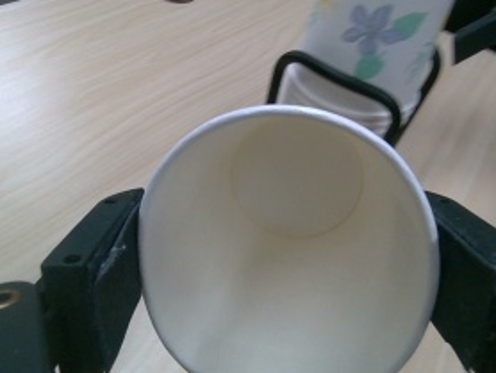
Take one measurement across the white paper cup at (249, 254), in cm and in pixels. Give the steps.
Real span: about 6.4 cm
Endpoints: (141, 254), (436, 254)
Apparent span = 436 - 141 = 295 px
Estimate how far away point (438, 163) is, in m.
0.354
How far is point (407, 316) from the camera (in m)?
0.083
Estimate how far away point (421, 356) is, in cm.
23.1
